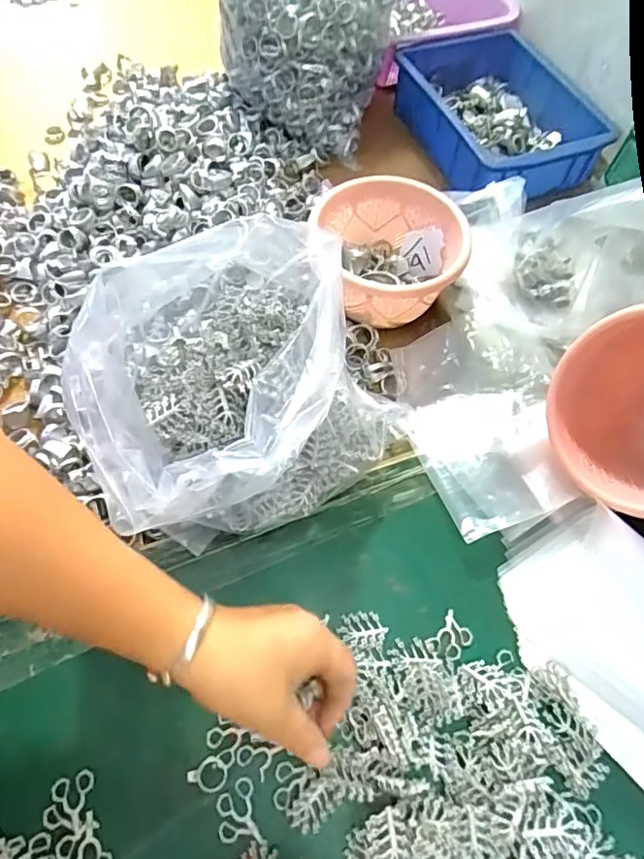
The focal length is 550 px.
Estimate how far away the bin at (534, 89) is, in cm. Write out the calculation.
Edge pixels: (397, 116), (606, 116)
Real size ≈ 25.4 cm
Size in pixels = 606 - 397 = 209 px
Depth = focal length · real size / size in pixels = 550 · 25.4 / 209 = 66.8 cm
